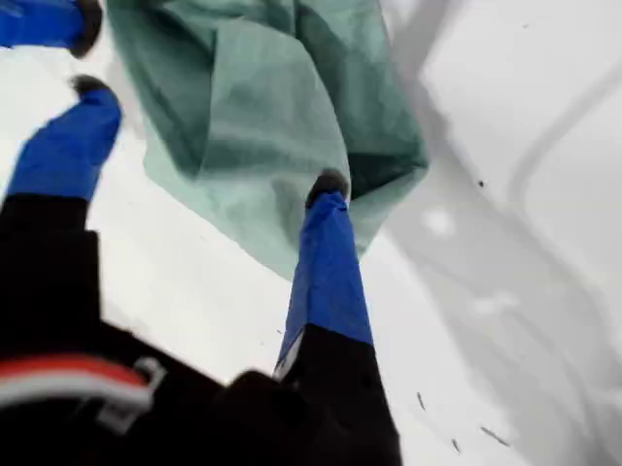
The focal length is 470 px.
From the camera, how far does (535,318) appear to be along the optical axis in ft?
0.798

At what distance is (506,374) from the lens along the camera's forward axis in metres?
0.265

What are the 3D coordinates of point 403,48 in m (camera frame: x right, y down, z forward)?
(0.042, -0.081, 0.209)

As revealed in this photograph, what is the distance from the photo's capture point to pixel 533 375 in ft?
0.845

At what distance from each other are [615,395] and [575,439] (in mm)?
37

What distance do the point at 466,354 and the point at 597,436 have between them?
2.96 inches

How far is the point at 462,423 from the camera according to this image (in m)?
0.293

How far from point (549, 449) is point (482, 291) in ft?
0.338

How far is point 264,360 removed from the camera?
0.367 meters

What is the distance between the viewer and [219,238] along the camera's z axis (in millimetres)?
337

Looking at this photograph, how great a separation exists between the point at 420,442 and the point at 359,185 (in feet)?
0.621

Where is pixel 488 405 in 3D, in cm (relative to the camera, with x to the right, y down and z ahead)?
(10.4, 10.0, 27.8)

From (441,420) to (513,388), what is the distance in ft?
0.181

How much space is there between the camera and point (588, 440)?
0.842 feet

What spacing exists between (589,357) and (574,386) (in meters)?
0.020

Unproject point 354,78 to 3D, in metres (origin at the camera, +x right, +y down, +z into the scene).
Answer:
(0.020, -0.067, 0.206)

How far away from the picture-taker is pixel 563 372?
0.249 m

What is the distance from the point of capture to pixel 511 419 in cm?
27.4
